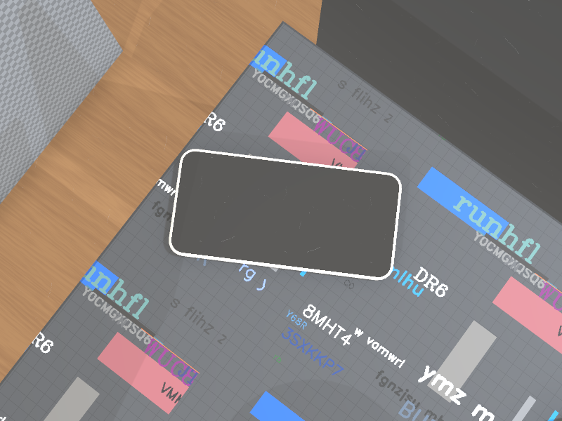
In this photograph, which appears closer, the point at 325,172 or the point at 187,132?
the point at 325,172

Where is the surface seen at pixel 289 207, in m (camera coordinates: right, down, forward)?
(0.006, -0.002, 0.540)

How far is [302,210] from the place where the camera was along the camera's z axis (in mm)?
540

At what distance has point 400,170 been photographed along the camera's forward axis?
0.55 metres

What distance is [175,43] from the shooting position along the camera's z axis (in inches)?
51.85

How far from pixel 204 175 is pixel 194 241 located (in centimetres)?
4.7

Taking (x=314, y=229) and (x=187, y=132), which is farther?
(x=187, y=132)

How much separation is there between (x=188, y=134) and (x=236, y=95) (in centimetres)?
75.3

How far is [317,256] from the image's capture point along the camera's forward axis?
1.759ft

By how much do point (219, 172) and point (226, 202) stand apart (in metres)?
0.02

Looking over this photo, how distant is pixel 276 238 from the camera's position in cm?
53.8

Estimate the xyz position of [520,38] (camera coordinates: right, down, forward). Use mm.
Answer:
(161, -116, 518)

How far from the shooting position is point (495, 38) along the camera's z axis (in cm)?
54.0

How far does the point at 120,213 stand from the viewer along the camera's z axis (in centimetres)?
128.4

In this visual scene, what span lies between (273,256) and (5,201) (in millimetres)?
879

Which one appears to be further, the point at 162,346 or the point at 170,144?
the point at 170,144

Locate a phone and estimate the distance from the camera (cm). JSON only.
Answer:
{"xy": [286, 214], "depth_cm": 54.0}

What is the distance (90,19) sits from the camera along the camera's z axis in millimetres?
1132
